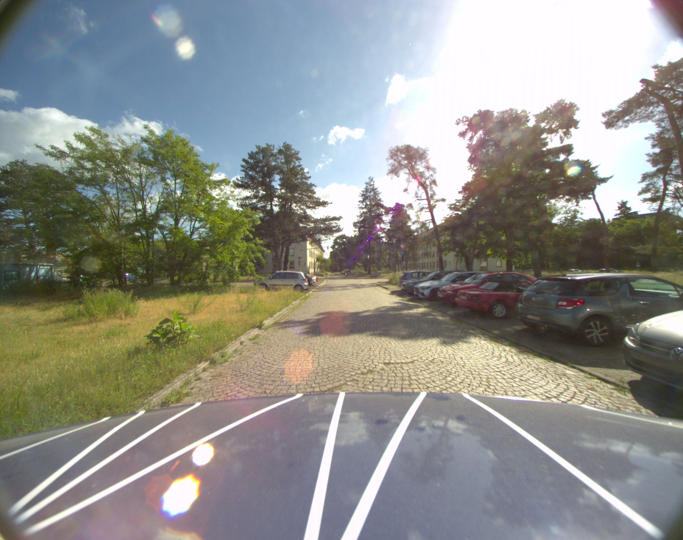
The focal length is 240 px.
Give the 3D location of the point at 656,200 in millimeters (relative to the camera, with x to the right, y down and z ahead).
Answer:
(52699, -12081, 40325)

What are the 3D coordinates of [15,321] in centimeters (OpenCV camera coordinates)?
(-1033, 152, 756)

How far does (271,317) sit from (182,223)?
11746 millimetres

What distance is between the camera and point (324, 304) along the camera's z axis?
38.4 feet

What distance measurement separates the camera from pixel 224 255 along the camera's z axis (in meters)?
16.4

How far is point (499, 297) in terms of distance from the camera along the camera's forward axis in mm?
7483

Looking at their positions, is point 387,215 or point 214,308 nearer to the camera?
point 214,308

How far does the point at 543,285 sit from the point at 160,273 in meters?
17.6

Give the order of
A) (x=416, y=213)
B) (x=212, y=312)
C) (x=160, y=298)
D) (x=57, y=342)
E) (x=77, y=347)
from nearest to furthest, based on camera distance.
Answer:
(x=77, y=347) → (x=57, y=342) → (x=212, y=312) → (x=160, y=298) → (x=416, y=213)

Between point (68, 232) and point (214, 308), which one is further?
point (68, 232)

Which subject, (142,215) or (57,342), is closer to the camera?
(57,342)

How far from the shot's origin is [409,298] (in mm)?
14253

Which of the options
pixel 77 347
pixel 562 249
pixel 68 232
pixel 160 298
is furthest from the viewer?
pixel 562 249

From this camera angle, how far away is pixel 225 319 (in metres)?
7.84

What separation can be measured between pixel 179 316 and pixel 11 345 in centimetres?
353

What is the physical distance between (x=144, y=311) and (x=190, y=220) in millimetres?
8633

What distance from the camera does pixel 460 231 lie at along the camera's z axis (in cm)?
1743

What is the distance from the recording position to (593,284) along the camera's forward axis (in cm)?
503

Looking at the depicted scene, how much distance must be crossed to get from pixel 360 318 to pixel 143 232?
12.6 m

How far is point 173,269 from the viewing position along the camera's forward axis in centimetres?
1585

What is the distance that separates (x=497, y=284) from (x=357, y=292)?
10.3 m

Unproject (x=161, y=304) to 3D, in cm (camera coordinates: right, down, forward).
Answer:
(-813, 141, 1074)

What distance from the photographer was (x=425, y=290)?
12.2 m
